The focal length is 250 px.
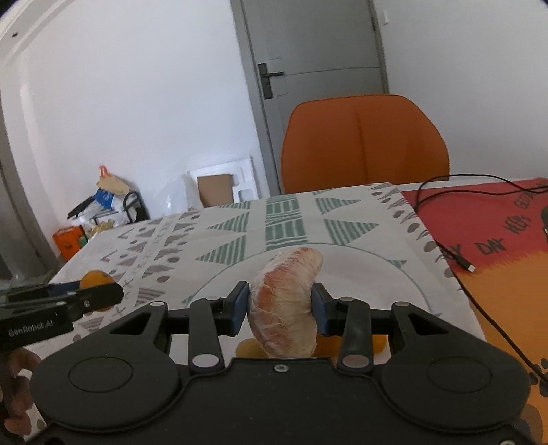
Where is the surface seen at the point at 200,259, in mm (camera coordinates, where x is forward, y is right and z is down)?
(335, -111, 45)

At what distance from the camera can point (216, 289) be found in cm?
23.4

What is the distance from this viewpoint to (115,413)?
0.105 feet

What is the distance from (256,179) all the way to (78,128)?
155.7 centimetres

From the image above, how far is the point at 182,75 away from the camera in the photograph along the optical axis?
4.393ft

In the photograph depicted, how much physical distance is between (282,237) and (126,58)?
1.83 m

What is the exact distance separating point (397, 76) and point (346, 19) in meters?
0.48

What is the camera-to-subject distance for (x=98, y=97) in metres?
1.35

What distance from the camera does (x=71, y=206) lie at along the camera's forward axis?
1.78m

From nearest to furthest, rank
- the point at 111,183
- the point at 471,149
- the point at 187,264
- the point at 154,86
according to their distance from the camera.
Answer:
1. the point at 187,264
2. the point at 471,149
3. the point at 154,86
4. the point at 111,183

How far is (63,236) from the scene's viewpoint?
1759 mm

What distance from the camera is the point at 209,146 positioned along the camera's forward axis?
62.21 inches

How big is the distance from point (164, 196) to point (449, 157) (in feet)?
5.41

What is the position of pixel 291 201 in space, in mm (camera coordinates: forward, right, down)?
(446, 17, -45)

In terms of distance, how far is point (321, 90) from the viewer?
4.567ft

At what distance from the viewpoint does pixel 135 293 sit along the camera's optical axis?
292 millimetres

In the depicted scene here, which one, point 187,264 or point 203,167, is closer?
point 187,264

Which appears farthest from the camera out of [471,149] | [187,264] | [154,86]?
[154,86]

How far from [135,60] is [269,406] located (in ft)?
6.42

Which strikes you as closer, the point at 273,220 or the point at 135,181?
the point at 273,220

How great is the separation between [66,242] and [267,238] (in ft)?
8.19

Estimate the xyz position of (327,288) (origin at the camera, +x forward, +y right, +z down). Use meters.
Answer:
(0.236, 0.043, 0.058)

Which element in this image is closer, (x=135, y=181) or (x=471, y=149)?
(x=471, y=149)
